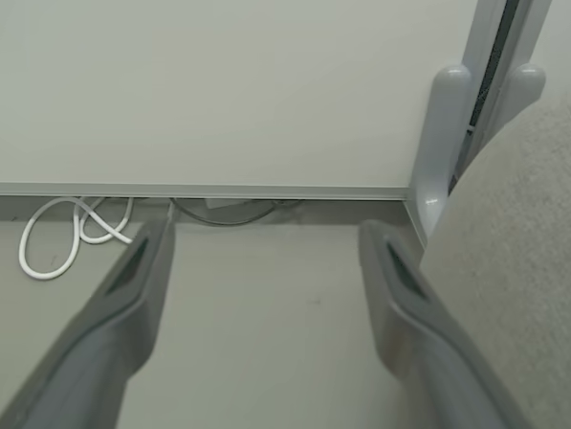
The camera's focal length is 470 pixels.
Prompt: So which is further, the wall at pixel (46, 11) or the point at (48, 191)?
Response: the point at (48, 191)

